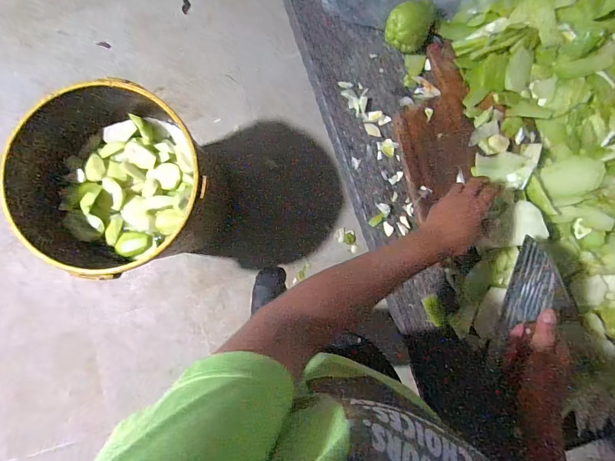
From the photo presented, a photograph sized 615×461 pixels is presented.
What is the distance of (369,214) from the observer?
1.949 feet

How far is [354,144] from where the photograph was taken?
0.59m

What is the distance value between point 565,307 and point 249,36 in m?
1.34

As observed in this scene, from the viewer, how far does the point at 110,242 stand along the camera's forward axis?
0.92 metres

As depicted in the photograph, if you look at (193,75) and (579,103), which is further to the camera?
(193,75)

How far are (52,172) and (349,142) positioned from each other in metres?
0.79

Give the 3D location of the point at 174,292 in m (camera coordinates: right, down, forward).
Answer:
(-0.495, 0.229, 1.266)

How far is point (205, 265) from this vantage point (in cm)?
128.0

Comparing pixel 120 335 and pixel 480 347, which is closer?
pixel 480 347

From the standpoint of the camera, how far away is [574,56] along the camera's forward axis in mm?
499

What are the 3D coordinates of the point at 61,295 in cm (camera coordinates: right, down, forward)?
(-91.0, 23.8, 126.9)

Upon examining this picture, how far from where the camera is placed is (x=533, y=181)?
53.2 centimetres

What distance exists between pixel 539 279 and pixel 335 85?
1.446 ft

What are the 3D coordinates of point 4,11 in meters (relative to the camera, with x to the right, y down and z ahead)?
(-1.300, -0.942, 1.433)

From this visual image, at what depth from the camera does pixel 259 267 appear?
1.29 metres

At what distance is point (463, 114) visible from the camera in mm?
561

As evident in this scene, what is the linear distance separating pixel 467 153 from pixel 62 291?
4.644ft

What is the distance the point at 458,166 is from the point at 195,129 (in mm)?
1082

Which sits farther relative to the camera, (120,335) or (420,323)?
(120,335)

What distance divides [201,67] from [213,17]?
0.647 feet

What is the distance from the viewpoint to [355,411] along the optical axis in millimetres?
206
